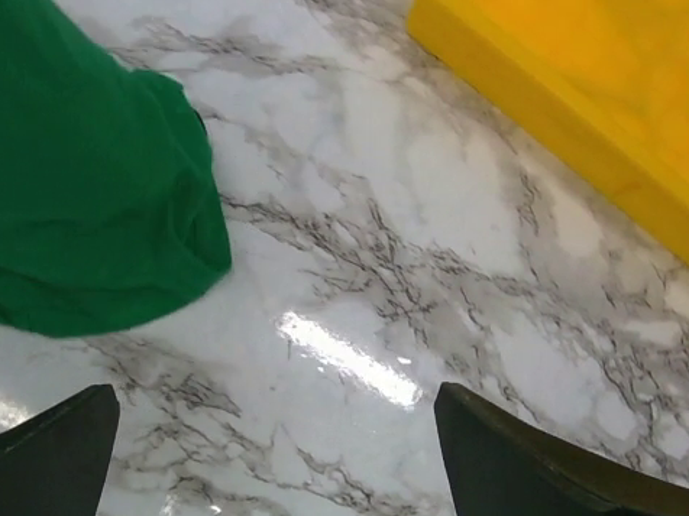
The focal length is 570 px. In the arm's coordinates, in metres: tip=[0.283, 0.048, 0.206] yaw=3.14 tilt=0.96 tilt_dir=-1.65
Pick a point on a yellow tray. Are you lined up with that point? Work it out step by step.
Yellow tray: at (626, 71)
Spot straight below the gripper: (252, 384)
Error right in the picture ≈ 0.249 m
Error up in the picture ≈ 0.204 m
Picture right, in the arm's axes = (cos(yaw), sin(yaw)) = (cos(3.14), sin(3.14)) = (-1.000, 0.002)
Picture up, in the arm's axes = (-sin(yaw), cos(yaw)) = (-0.002, -1.000)
Move = error right × picture right + error up × picture up = 0.249 × (-1.000, 0.002) + 0.204 × (-0.002, -1.000) = (-0.249, -0.204) m
Target = tip + move = (0.283, 0.048) + (-0.249, -0.204) = (0.034, -0.156) m
Distance to move = √((-0.249)² + (-0.204)²) = 0.322 m
Lined up (within 0.02 m)? 0.322 ≥ 0.02, so no
